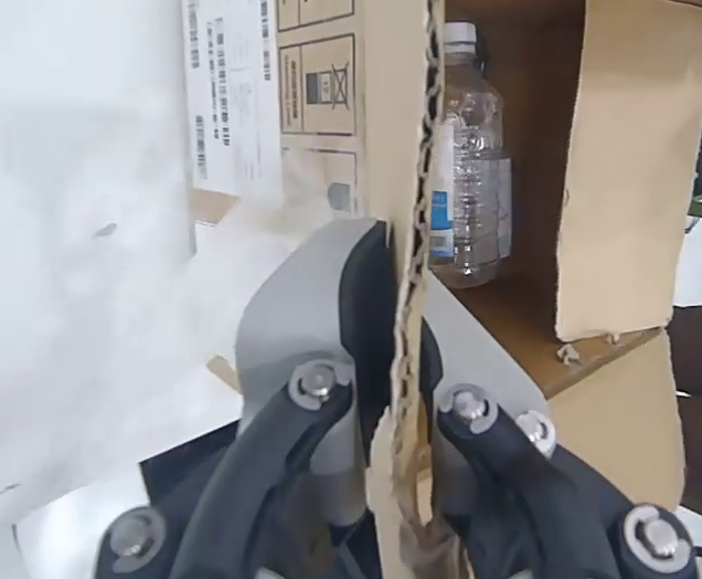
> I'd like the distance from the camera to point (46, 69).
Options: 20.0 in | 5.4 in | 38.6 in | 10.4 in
10.4 in
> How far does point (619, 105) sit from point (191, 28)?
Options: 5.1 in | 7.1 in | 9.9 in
9.9 in
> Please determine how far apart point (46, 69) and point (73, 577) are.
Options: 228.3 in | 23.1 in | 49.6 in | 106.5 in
23.1 in
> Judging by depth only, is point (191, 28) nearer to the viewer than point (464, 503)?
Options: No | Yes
No
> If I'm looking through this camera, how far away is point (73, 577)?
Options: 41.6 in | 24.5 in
24.5 in
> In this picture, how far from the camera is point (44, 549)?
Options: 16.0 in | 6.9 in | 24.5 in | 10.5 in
24.5 in
